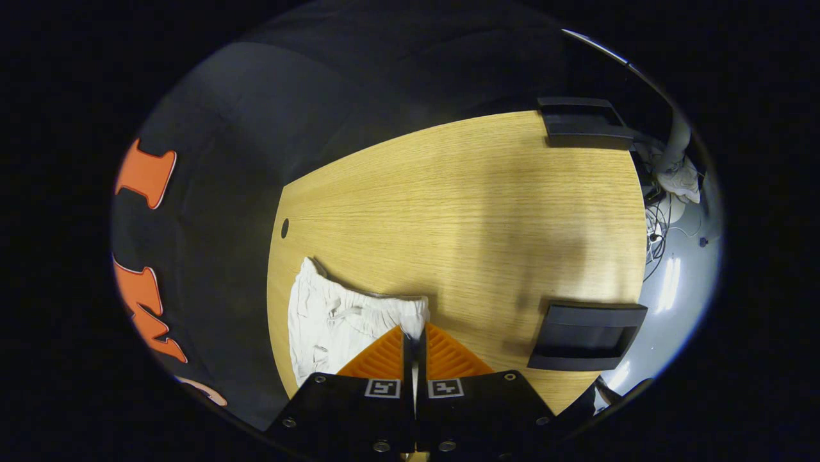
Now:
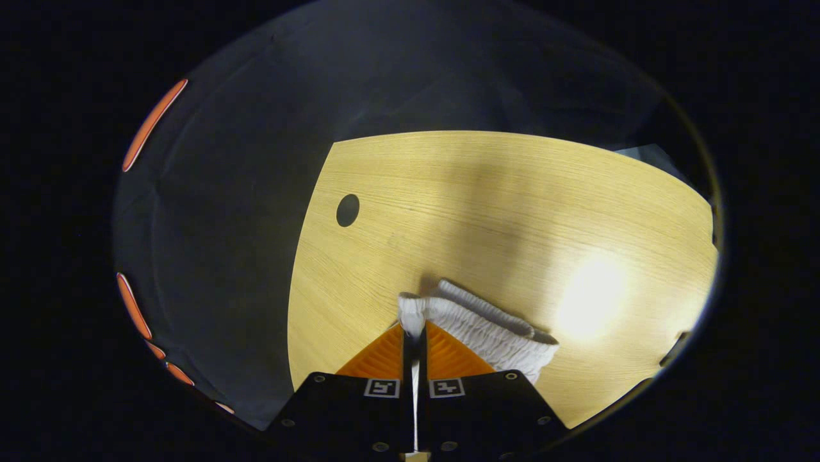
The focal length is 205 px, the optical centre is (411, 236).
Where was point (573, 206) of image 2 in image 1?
[357, 189]
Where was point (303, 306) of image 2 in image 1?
[272, 298]
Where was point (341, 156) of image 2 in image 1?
[287, 194]
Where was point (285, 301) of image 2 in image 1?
[264, 300]
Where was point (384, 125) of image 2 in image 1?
[314, 168]
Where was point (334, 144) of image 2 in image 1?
[284, 187]
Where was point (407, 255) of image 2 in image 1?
[301, 245]
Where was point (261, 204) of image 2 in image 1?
[242, 231]
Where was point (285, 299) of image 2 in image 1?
[264, 298]
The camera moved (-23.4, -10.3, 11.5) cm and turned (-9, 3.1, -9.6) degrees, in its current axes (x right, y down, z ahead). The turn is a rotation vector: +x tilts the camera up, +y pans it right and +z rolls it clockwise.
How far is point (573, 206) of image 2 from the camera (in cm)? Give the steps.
Same point in image 1: (357, 189)
Lens distortion: too large to triangulate
Depth ≈ 15.3 cm
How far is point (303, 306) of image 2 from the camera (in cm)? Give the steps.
Same point in image 1: (272, 298)
Lens distortion: too large to triangulate
Depth ≈ 35.6 cm
